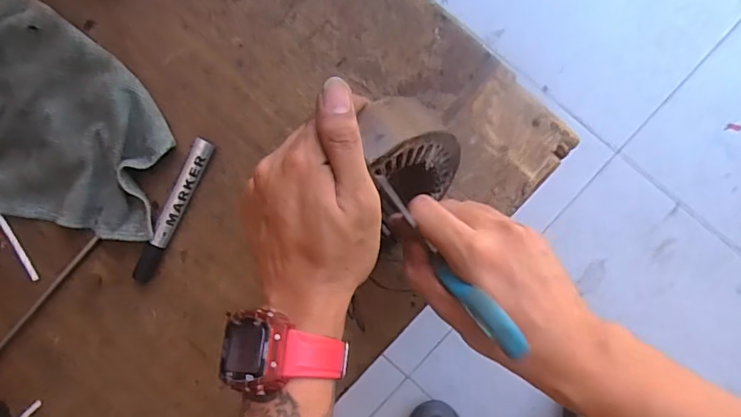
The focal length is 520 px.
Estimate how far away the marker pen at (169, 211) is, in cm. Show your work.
Opposite edges: (207, 140), (138, 284)
True size across the line of sight ≈ 13.5 cm
Apparent size = √((207 - 138)² + (284 - 140)²) = 160 px
Depth = focal length × true size / apparent size = 520 × 13.5 / 160 = 43.9 cm
